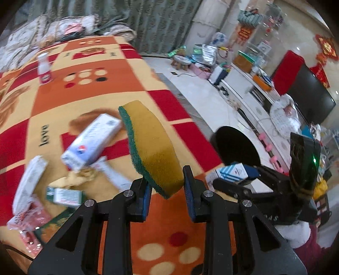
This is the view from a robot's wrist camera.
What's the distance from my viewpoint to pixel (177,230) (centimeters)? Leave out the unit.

17.3

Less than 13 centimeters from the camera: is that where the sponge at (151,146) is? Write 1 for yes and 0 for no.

1

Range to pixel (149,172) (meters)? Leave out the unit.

0.079

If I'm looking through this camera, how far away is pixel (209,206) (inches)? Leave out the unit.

2.8

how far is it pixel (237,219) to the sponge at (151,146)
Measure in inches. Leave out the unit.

2.9

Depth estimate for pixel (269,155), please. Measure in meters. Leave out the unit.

1.226

